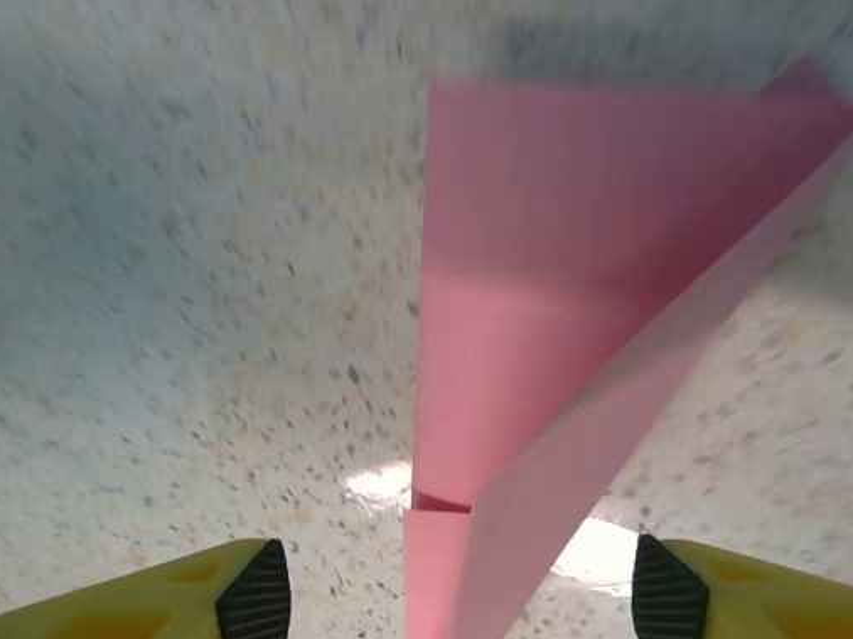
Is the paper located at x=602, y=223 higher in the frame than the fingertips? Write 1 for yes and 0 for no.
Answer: 1
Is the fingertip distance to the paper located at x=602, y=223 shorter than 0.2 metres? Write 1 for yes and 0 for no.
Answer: 1
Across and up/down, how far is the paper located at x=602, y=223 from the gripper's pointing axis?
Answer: right: 0.031 metres; up: 0.029 metres
